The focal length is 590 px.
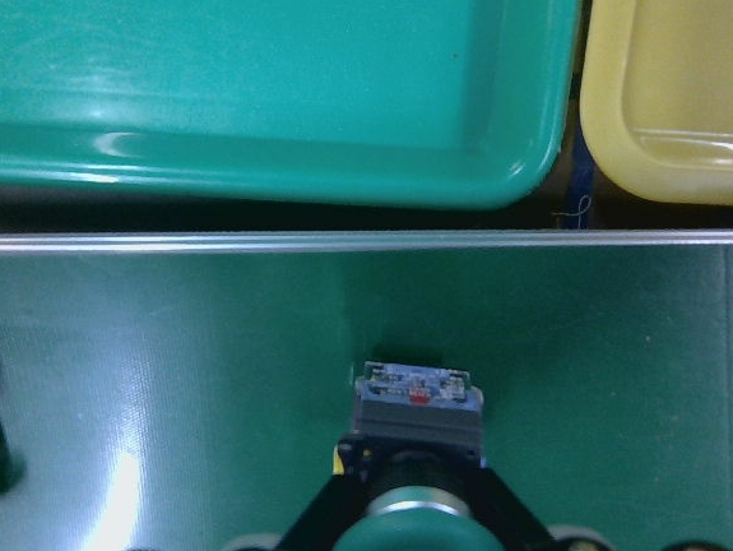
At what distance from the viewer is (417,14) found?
223 mm

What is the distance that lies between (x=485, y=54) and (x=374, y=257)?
0.101m

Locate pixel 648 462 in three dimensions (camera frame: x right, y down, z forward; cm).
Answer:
(9.4, 6.2, 19.7)

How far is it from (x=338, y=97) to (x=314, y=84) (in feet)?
0.034

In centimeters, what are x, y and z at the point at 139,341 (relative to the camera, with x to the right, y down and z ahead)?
(-7.1, 2.1, 18.5)

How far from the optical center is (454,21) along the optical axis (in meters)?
0.224

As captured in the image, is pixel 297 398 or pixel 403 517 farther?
pixel 297 398

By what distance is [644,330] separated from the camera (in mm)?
186

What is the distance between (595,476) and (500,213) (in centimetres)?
10.5

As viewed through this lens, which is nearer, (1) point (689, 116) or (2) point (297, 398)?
(2) point (297, 398)

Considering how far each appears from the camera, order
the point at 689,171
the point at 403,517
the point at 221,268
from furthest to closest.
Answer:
the point at 689,171 > the point at 221,268 > the point at 403,517

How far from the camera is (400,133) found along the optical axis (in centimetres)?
23.4

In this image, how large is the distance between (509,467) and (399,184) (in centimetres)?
10.5

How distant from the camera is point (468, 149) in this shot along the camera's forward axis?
23.4 centimetres

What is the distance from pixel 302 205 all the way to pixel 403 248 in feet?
0.227

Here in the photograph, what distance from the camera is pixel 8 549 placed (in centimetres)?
20.3

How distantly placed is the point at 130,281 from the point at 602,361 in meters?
0.149

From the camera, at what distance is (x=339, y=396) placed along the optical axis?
190mm

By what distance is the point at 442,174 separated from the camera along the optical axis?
22.0cm

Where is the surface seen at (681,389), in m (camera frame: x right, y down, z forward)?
(0.102, 0.037, 0.190)

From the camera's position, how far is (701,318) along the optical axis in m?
0.185

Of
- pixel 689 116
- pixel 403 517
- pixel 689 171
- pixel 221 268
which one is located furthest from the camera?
pixel 689 116

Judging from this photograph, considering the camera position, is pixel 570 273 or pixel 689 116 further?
pixel 689 116
